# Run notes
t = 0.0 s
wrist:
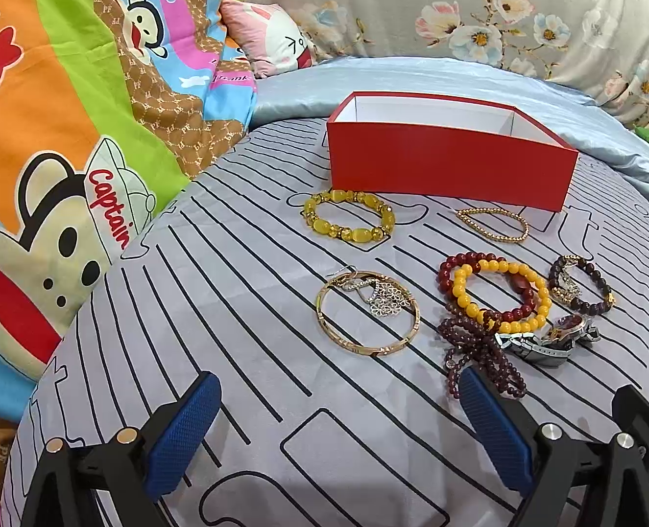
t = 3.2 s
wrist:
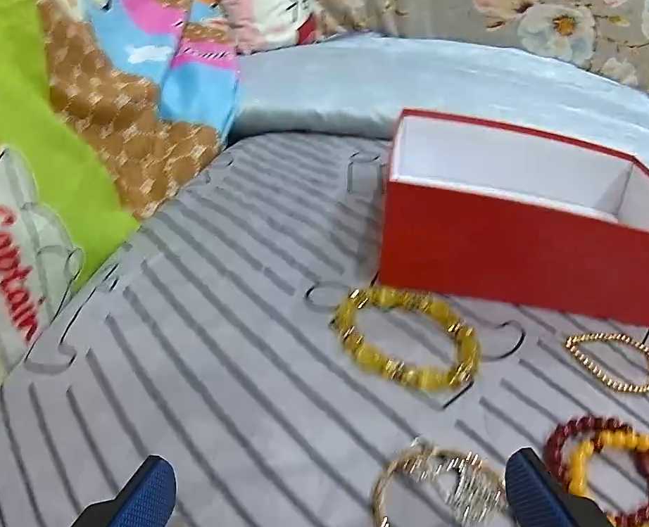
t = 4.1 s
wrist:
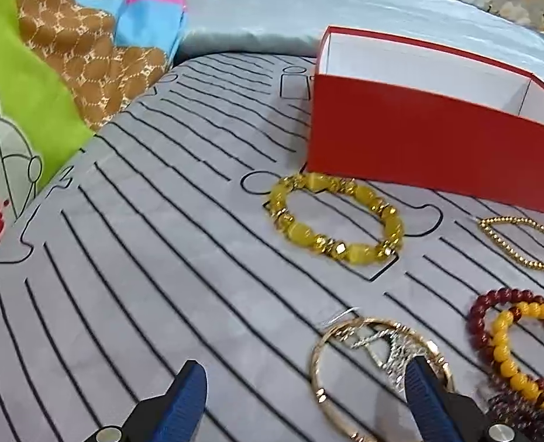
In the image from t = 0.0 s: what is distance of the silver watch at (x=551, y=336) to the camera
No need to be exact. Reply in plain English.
Relative to the camera, the silver watch at (x=551, y=336) sits at a depth of 0.13 m.
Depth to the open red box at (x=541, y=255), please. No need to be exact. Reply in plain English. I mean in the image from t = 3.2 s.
The photo places the open red box at (x=541, y=255) at a depth of 0.21 m.
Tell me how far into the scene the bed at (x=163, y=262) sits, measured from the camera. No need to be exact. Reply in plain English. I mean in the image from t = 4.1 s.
The range from the camera to the bed at (x=163, y=262) is 0.17 m.
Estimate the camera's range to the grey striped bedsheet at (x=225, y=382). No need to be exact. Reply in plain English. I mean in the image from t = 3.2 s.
The camera is separated from the grey striped bedsheet at (x=225, y=382) by 0.19 m.
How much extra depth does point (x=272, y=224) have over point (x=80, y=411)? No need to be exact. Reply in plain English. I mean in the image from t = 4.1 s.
The range offset of point (x=272, y=224) beyond point (x=80, y=411) is 0.08 m.
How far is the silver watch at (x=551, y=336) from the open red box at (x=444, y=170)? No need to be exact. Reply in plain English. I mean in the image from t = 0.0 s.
The distance of the silver watch at (x=551, y=336) from the open red box at (x=444, y=170) is about 0.16 m.
